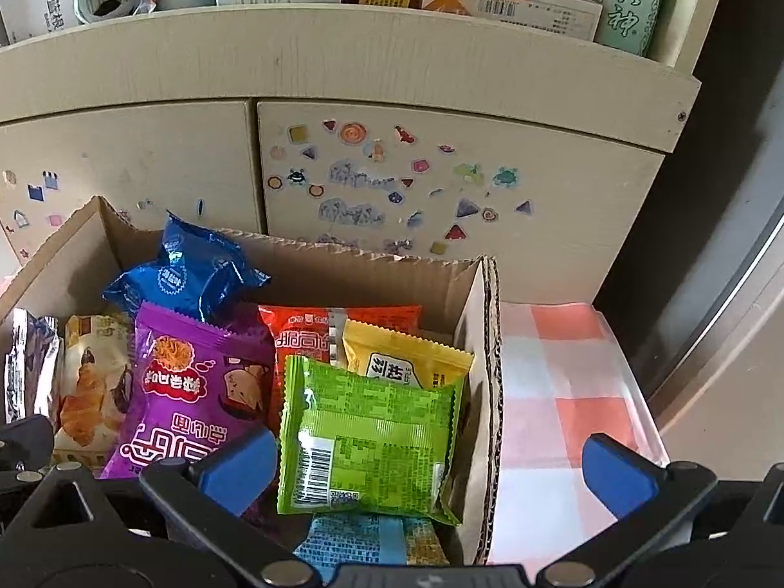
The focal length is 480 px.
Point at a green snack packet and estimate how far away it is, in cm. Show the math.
Position in the image: (370, 445)
Edges: (367, 511), (376, 378)
Size in pixels = √((376 - 367)² + (511 - 378)²) = 133 px
Real size ≈ 5.8 cm
Distance from the camera = focal length × real size / size in pixels = 480 × 5.8 / 133 = 20.9 cm
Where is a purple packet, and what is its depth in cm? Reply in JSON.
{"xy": [202, 381], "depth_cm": 21.7}
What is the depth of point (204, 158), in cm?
27.3
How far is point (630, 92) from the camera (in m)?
0.248
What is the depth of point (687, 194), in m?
0.364
